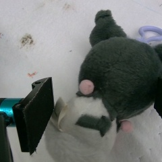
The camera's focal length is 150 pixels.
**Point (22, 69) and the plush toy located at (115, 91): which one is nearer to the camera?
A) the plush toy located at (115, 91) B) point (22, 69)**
A

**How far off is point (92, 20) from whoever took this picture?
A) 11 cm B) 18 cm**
B

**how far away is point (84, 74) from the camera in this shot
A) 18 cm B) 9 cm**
B

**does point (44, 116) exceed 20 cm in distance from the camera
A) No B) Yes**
A

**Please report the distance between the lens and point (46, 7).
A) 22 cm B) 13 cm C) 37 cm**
A

